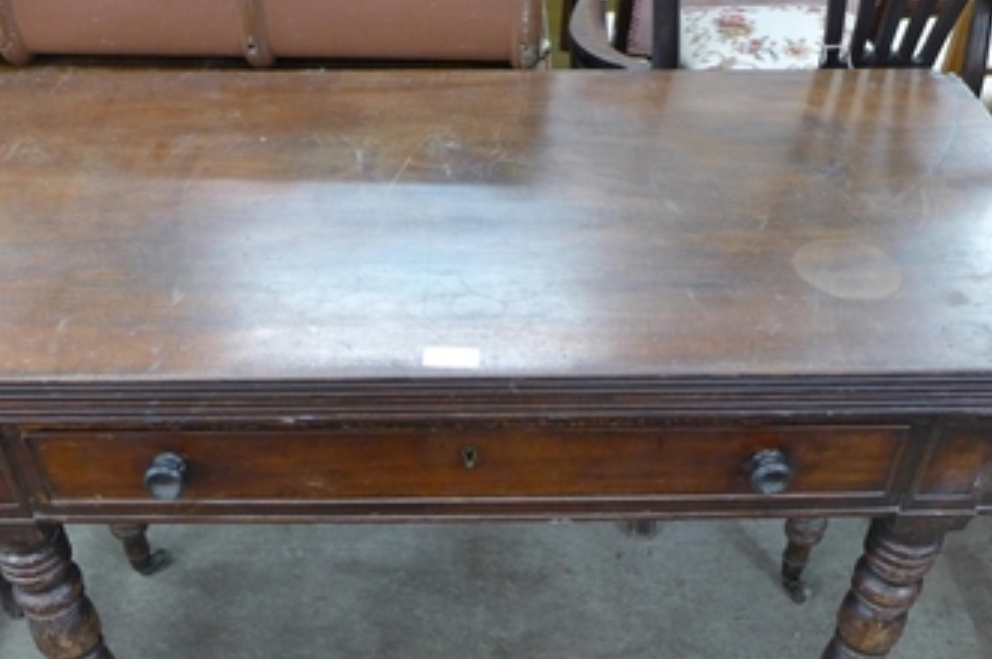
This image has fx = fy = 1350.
**Question:** How long is the drawer front in reality? Measure in inches. Tell me briefly.
**Answer:** The real-world length of the drawer front comes to approximately 23.8 inches.

**Question:** How far into the scene is the reeded table edge, counting from the camera? Measure in inches. Tell me briefly.
**Answer:** The reeded table edge is at a depth of 34.6 inches.

